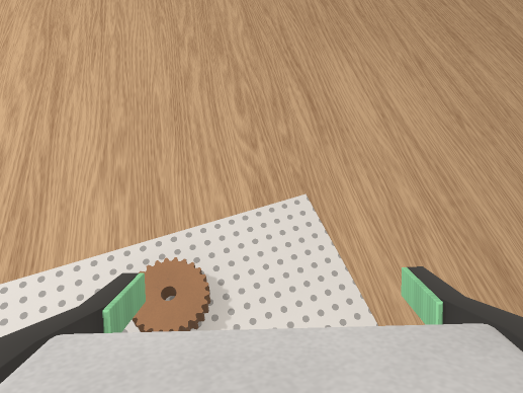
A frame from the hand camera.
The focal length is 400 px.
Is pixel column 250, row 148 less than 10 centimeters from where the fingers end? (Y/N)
N
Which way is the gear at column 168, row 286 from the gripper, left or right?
It's left for the gear at column 168, row 286.
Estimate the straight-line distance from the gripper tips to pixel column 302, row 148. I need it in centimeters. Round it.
About 19 centimeters straight-line.
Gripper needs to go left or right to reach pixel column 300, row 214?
I'm going with right.
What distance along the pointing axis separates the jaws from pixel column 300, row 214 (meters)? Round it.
About 0.14 meters along the axis.
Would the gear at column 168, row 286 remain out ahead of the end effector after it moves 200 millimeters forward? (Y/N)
N
